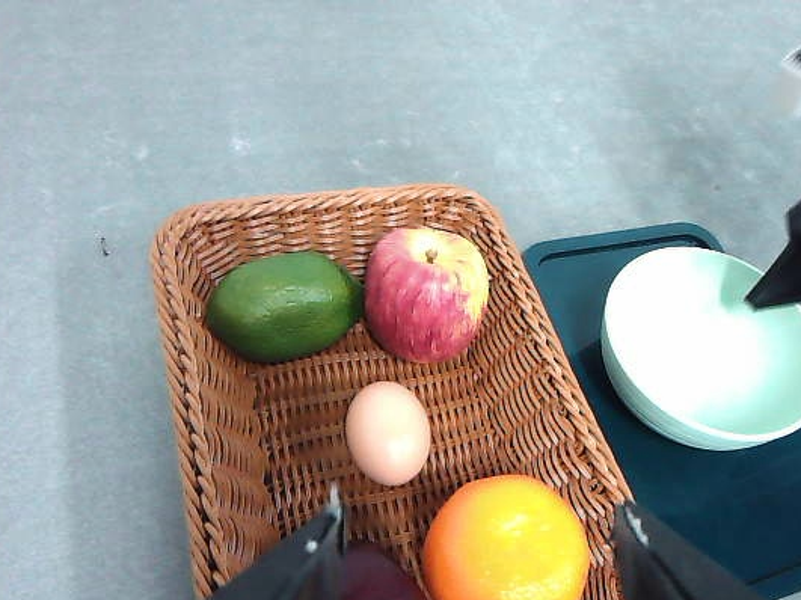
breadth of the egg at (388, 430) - 42 mm
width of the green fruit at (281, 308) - 55 mm
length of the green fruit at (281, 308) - 82 mm
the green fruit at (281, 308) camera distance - 358 mm
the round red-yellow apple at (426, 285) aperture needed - 67 mm
